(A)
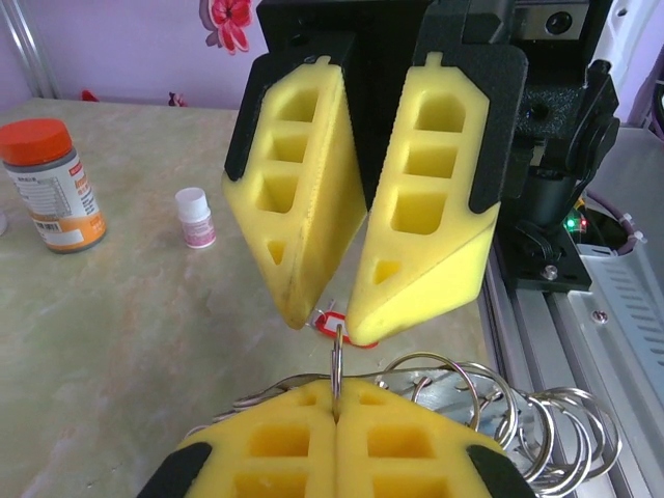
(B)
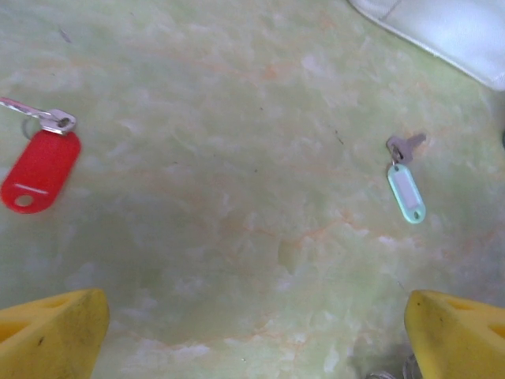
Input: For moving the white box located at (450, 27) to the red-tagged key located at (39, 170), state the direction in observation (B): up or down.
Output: Down
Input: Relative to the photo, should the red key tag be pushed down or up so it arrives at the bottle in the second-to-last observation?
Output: Up
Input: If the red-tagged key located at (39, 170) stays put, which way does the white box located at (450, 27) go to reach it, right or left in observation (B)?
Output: Left
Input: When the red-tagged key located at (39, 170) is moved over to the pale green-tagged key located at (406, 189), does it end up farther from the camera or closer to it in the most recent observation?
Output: Farther
